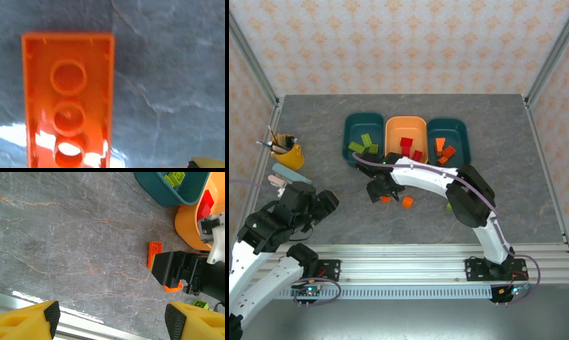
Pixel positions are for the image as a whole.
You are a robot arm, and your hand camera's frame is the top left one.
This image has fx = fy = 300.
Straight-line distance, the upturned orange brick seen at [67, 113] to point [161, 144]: 0.04 m.
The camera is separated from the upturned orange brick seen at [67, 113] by 0.11 m.
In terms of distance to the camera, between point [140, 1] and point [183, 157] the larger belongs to point [183, 157].
